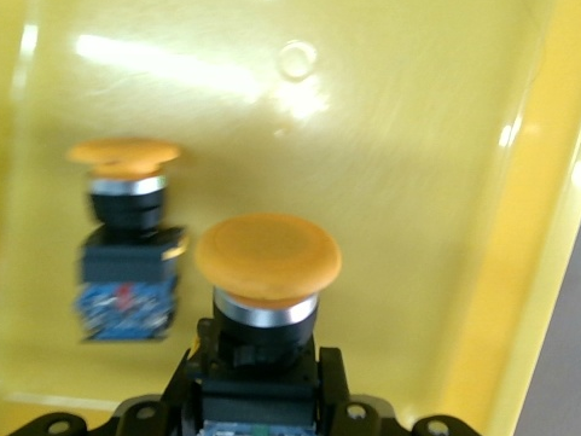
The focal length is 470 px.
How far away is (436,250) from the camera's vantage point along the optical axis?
22.3 cm

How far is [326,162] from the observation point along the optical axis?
207 mm

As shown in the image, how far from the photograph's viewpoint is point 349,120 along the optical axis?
0.670 ft

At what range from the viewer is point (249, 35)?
0.191 metres

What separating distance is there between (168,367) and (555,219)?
188 mm

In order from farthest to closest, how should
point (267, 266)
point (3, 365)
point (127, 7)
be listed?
1. point (3, 365)
2. point (127, 7)
3. point (267, 266)

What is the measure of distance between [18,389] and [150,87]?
14.7cm

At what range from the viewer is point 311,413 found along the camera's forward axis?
132mm

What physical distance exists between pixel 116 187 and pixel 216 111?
5.3 centimetres

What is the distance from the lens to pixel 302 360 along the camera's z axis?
137 mm

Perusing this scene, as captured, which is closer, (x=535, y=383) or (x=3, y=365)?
(x=3, y=365)

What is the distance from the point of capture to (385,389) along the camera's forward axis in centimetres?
23.7

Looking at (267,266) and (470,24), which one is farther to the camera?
(470,24)

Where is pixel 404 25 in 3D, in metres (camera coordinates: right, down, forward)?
(0.049, -0.083, 0.198)

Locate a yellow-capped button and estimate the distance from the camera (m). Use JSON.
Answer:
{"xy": [266, 260], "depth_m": 0.129}

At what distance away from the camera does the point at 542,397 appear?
0.248 m

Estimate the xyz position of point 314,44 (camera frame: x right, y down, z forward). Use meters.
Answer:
(0.010, -0.074, 0.195)

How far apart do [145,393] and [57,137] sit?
0.122 meters
